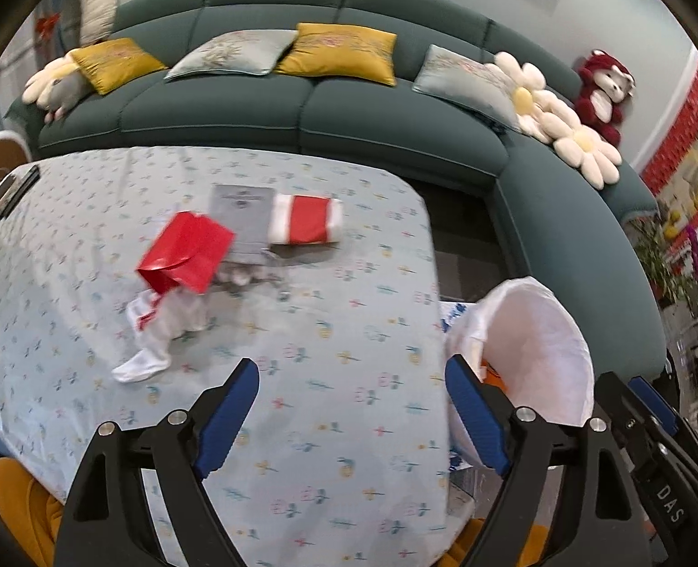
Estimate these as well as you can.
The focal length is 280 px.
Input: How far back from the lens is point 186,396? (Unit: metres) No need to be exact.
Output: 0.21m or so.
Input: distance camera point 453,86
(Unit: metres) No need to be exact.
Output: Around 0.79m.
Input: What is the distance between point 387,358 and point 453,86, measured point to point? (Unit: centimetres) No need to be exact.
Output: The distance is about 101cm.
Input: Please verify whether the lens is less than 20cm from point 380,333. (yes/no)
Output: no
